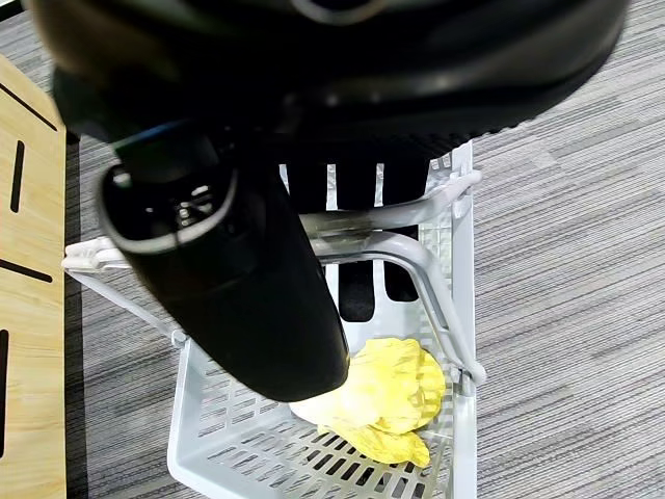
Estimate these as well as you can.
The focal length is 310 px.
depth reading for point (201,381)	30.7 cm
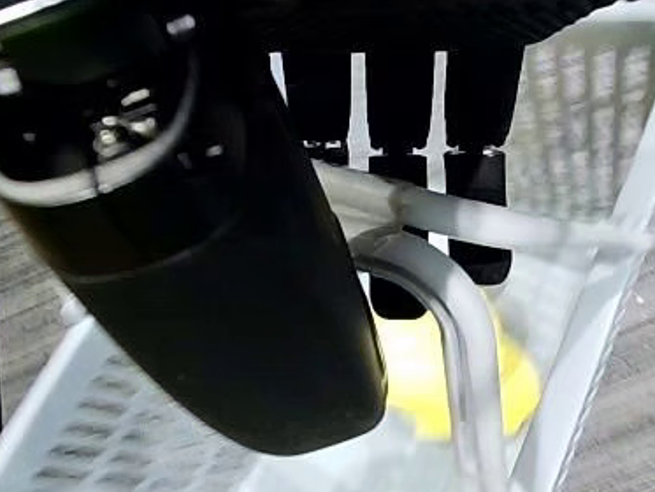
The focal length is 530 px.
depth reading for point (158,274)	6.5 cm
